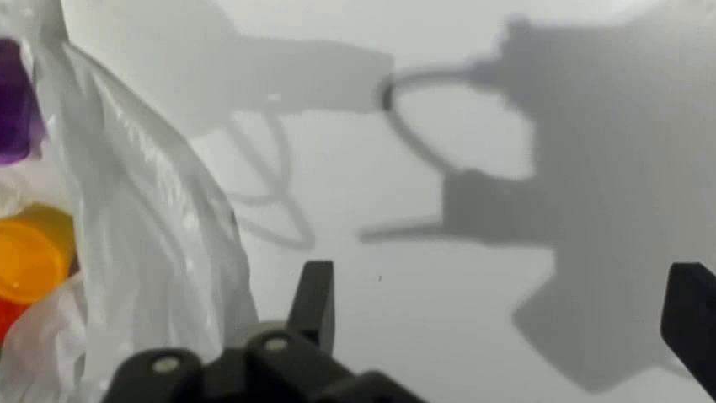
What depth would a depth sensor at the camera report for point (406, 30) (inches)? No need to be exact.
13 in.
What's the length of the vector from point (70, 237) to point (135, 306) (inches)? No need to be exact.
2 in.
Now determine: point (392, 223) or point (577, 46), which is farther from the camera?
Point (392, 223).
So how far away from us is point (70, 237) in this picture (inches)? No need to be exact.
14 in.
How far away does point (140, 214) sit from the point where this was shot (inches)? No need to be exact.
15 in.
Distance between point (392, 223) and point (140, 214) please
(in inches) No need to be exact.
6 in.
